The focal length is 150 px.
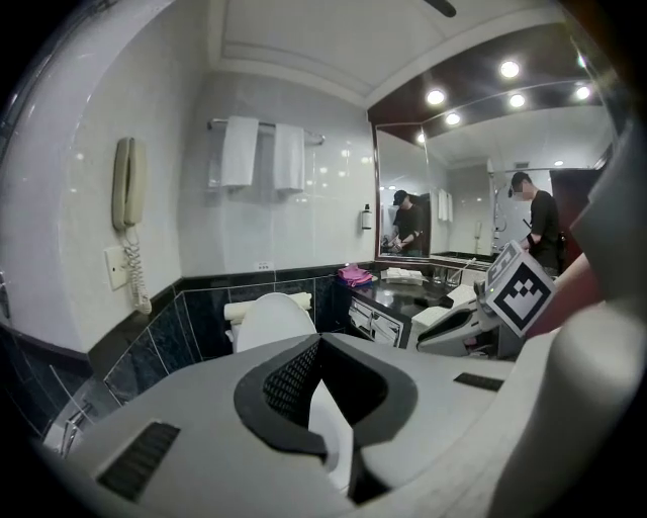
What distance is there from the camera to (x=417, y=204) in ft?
3.108

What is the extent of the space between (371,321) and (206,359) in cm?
91.0

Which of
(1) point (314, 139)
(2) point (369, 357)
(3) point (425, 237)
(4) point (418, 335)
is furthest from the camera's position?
(3) point (425, 237)

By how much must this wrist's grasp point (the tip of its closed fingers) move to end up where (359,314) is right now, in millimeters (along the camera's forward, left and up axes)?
(615, -189, -230)

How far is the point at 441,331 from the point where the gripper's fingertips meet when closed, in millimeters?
212

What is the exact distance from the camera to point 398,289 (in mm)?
731

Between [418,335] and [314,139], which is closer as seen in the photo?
[418,335]

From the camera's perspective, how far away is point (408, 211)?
0.971 metres

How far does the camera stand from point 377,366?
2.48 inches

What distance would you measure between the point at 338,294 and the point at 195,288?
76.0 centimetres

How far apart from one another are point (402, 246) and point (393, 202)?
0.316m

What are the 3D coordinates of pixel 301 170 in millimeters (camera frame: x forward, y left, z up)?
(664, 85, 410)

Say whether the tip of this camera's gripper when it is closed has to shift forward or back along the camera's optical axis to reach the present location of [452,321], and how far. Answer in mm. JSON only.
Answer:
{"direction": "forward", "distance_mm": 76}

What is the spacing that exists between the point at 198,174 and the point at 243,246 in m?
0.407

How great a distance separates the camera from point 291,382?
0.237 feet

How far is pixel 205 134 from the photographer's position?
0.518m

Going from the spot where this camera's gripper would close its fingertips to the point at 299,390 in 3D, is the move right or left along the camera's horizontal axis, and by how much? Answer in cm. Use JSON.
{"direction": "left", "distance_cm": 2.1}

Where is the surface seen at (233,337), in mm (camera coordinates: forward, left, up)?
(583, 385, -356)

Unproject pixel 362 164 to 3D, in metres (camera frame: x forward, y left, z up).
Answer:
(0.928, -0.289, 0.632)

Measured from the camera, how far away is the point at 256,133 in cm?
56.4

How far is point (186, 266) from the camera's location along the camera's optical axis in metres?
0.578

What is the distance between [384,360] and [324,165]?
949mm

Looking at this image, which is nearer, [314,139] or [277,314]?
[277,314]

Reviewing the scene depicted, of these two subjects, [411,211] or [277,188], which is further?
[411,211]

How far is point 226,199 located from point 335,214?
1.904ft

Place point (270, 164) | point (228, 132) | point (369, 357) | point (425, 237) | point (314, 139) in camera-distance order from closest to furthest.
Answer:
point (369, 357) < point (228, 132) < point (270, 164) < point (314, 139) < point (425, 237)

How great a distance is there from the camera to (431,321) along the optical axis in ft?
1.407
